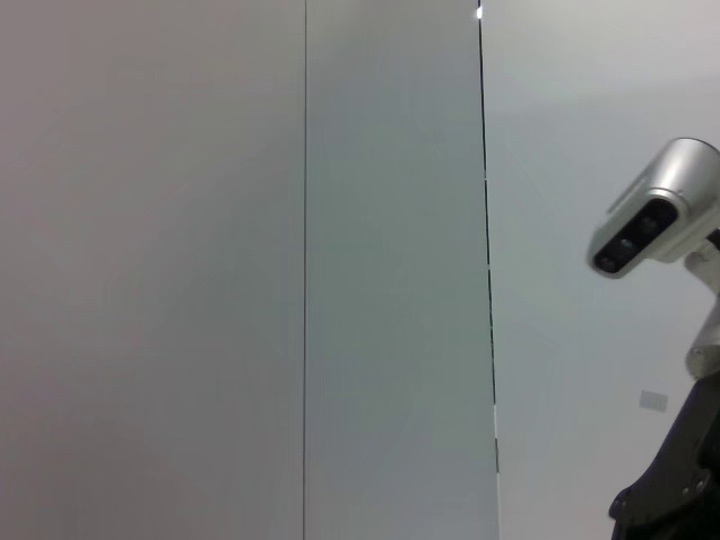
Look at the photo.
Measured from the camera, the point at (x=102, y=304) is 0.464 metres away.
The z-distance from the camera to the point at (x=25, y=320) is 0.422 metres.
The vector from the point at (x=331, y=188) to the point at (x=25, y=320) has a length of 0.333 metres.
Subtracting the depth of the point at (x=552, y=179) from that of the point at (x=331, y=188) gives -0.218 metres.
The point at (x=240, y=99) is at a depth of 0.593 metres.
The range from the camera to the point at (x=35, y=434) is 0.418 metres.
